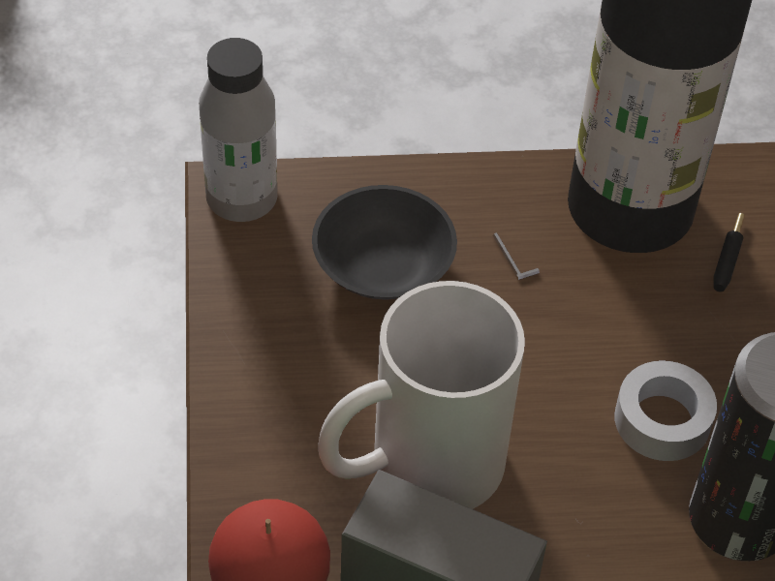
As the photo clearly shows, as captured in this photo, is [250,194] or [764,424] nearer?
[764,424]

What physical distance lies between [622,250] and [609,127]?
0.095 meters

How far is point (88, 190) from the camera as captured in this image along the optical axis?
2032mm

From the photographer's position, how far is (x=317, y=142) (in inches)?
82.26

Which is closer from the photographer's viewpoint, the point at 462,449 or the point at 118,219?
the point at 462,449

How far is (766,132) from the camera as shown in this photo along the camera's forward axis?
212.5 cm

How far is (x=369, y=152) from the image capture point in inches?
82.00

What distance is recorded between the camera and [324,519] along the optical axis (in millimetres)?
898

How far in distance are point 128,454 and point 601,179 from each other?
948mm

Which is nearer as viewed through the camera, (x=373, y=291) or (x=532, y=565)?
(x=532, y=565)

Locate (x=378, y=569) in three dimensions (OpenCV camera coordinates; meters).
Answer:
(-0.004, 0.134, 0.832)

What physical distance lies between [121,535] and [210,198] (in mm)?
814

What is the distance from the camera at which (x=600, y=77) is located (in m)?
0.934

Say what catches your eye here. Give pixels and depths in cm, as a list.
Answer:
- plug (728, 256): 100.2 cm

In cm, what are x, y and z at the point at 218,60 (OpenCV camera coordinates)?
(-9.1, -12.4, 94.0)

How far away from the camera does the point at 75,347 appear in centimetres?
189.4

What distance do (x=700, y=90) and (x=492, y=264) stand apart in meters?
0.166

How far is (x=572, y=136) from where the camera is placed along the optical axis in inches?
83.07
